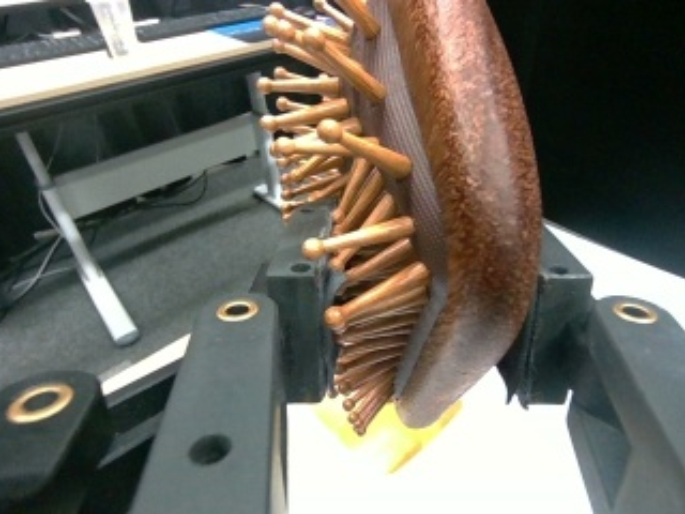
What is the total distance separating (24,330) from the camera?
1.521 m

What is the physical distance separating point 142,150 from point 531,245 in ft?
5.676

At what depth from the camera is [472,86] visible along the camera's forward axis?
2.62 inches

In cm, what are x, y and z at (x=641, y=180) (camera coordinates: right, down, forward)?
(40.5, -10.3, 59.9)

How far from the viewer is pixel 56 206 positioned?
1454mm

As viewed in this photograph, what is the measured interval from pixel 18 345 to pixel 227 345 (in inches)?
67.68

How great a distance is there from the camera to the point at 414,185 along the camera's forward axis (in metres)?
0.080

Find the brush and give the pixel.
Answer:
(459, 193)

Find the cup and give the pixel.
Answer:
[394, 435]

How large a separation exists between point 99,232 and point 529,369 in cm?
212.0

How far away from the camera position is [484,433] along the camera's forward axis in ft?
1.193

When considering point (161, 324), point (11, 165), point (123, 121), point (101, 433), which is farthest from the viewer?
point (123, 121)

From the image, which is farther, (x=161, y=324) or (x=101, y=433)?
(x=161, y=324)

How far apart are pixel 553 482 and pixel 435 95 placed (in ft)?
1.145

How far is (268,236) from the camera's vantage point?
1.830 m

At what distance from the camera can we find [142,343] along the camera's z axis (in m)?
1.416

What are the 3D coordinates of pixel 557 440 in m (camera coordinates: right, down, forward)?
(0.170, 0.144, 0.353)

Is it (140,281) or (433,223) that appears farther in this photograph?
(140,281)

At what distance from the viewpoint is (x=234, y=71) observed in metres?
1.076
